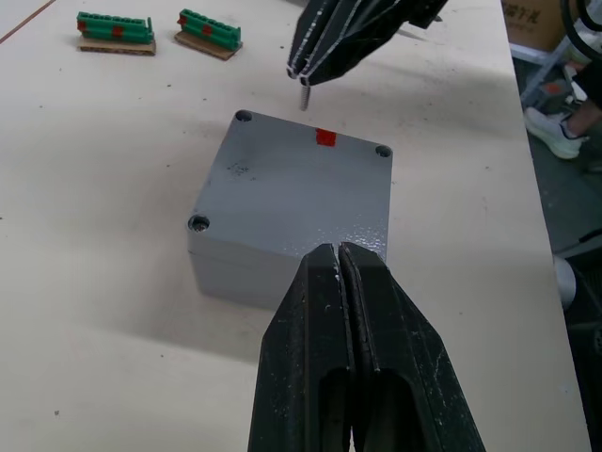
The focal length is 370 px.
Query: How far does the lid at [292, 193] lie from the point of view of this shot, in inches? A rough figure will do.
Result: Depth: 6 inches.
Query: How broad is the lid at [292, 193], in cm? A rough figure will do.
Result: I'd estimate 7 centimetres.
